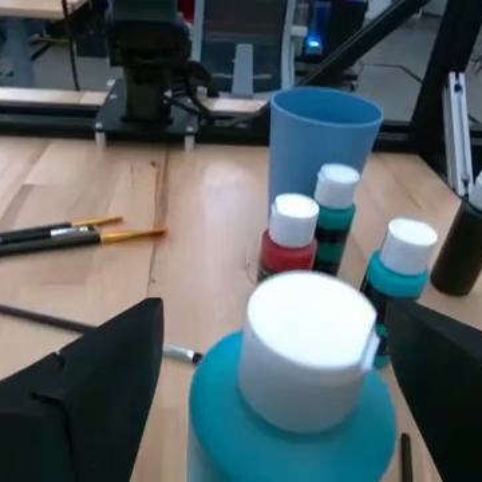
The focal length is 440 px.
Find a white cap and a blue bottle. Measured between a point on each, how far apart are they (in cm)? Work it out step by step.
White cap: pixel (309, 339), depth ~ 8.3 cm
Blue bottle: pixel (292, 413), depth ~ 8.6 cm
Gap across the image ~ 1.6 cm
Depth gap = 8.6 - 8.3 = 0.3 cm
Straight-line distance = sqrt(gap across the image**2 + depth gap**2) = sqrt(1.6**2 + 0.3**2) = 1.6 cm
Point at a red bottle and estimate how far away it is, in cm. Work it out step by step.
Location: (289, 245)
Edge pixels: (263, 236), (316, 242)
Size in the image = sqrt((316 - 263)**2 + (242 - 236)**2) = 53 px
True size ~ 3.2 cm
Depth = focal length * true size / size in the image = 440 * 3.2 / 53 = 26.6 cm
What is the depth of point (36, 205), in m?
0.407
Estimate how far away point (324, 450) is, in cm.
8.9
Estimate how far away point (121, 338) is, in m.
0.082
